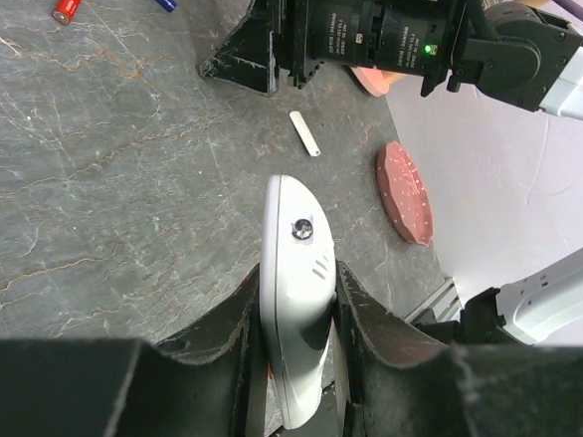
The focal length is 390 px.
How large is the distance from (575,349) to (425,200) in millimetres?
771

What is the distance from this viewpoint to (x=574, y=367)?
32 mm

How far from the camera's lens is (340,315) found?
4.02 inches

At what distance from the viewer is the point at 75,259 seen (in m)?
0.23

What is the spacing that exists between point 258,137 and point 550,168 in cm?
59.7

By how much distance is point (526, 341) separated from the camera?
0.45 meters

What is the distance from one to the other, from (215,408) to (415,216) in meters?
0.71

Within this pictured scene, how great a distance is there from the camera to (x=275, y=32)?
12.06 inches

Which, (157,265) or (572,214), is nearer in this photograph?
(157,265)

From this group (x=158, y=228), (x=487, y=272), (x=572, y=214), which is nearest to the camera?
(x=158, y=228)

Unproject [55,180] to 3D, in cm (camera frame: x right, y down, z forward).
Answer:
(-13.9, -2.2, 23.3)

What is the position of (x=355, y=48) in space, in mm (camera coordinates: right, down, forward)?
(51, -135, 307)

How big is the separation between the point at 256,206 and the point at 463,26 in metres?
0.23

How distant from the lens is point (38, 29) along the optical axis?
0.25m

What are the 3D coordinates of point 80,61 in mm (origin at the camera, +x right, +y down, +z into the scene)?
(-144, -107, 269)

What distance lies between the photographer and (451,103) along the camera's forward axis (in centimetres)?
78.3

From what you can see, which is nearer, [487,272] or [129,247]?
[129,247]

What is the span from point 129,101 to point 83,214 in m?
0.10

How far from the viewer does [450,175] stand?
0.80 meters

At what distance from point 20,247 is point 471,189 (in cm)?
76.9

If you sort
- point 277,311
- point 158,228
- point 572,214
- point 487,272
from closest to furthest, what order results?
1. point 277,311
2. point 158,228
3. point 572,214
4. point 487,272

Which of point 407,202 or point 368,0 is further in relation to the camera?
point 407,202

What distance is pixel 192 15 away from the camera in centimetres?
38.1
